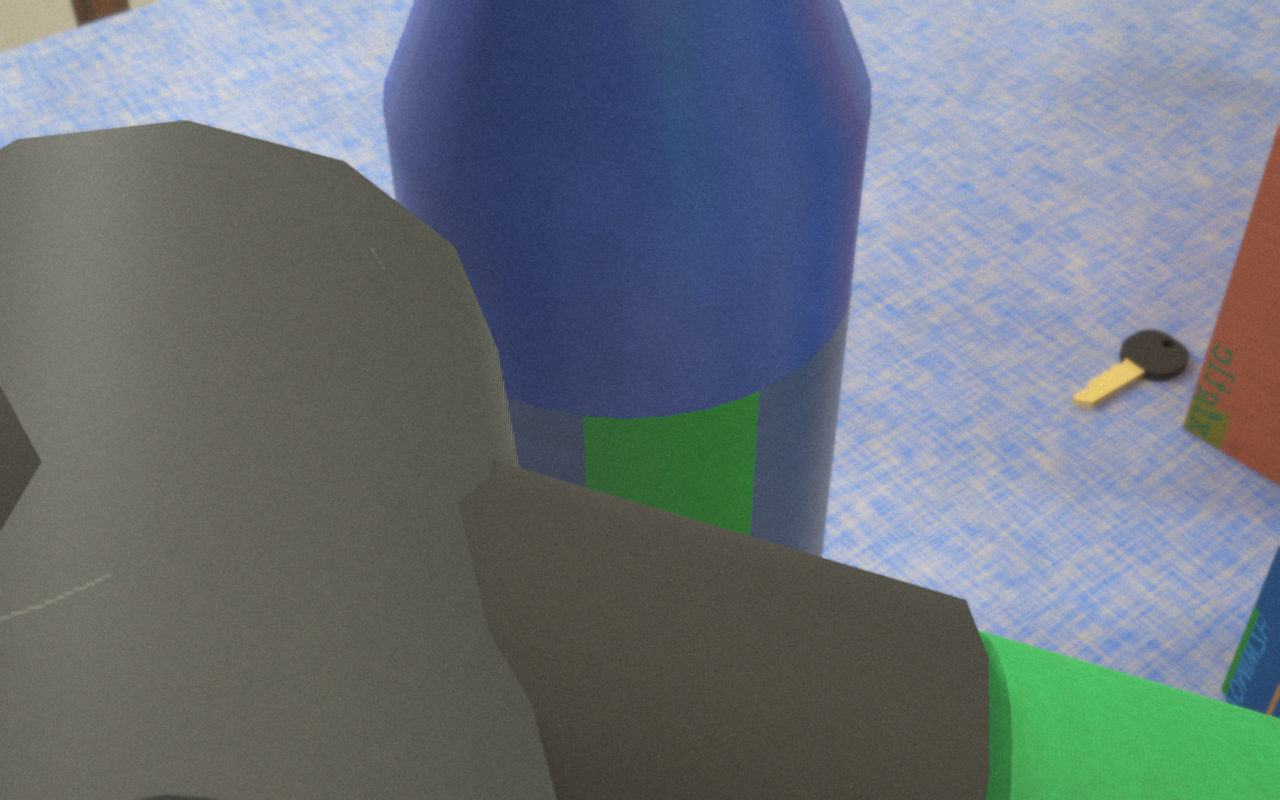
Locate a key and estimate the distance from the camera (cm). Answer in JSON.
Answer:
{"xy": [1137, 364], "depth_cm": 47.5}

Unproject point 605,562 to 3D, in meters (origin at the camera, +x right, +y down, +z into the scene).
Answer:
(-0.003, 0.014, 0.138)

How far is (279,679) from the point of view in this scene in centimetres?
11.1

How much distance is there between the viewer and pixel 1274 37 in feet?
2.014

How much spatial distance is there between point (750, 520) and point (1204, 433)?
0.228 meters

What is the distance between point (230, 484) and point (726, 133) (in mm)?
117

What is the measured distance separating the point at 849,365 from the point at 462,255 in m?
0.258

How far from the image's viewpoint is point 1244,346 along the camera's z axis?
429mm

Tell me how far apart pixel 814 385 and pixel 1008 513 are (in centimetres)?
18.9

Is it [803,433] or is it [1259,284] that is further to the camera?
[1259,284]

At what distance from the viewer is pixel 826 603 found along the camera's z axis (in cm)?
14.2

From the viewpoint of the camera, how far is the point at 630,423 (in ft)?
0.819

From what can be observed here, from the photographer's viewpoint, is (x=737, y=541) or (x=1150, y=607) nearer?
(x=737, y=541)

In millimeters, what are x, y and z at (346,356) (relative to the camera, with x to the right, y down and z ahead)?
(-25, -4, 140)

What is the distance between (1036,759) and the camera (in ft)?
0.453

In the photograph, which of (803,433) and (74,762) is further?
(803,433)

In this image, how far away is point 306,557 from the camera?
12.1cm

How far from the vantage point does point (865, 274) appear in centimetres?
51.1
